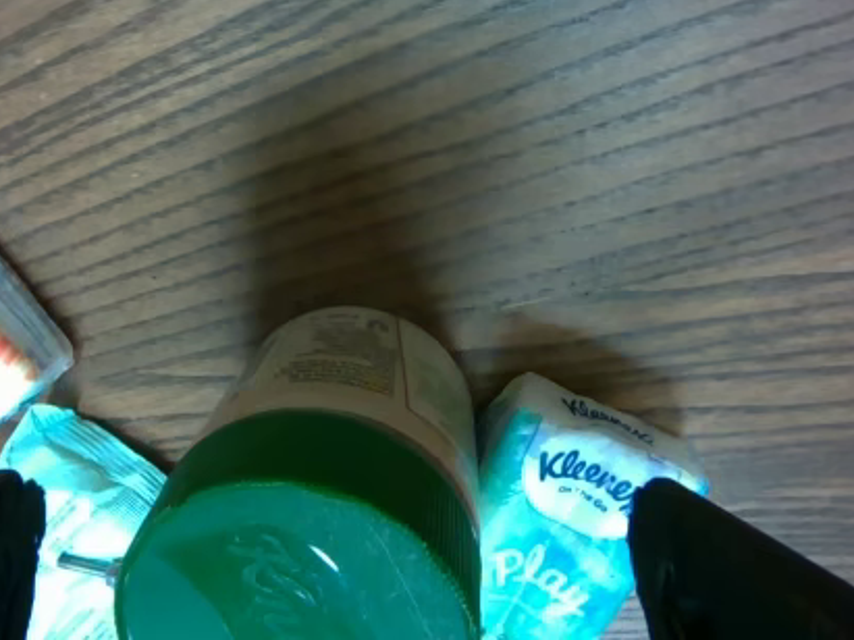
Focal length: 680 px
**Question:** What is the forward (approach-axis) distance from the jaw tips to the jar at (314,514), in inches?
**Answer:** 0.3

